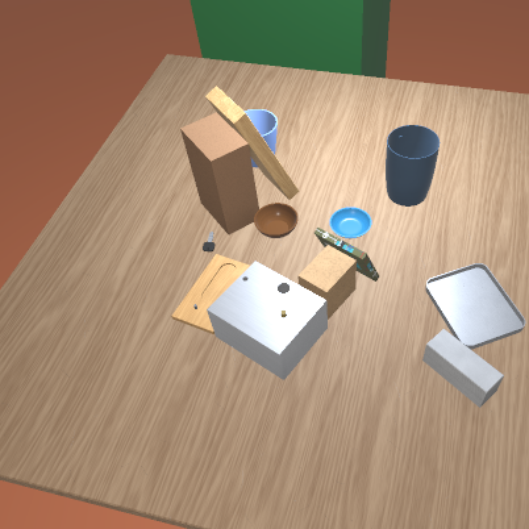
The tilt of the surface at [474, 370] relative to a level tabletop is 1 deg.
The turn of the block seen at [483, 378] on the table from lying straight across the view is 51 deg.
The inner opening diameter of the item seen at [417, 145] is 4 in.
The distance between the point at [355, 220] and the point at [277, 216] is 6 in.
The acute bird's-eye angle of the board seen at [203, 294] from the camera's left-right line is 62 deg.
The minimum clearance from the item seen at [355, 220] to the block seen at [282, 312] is 6 in.
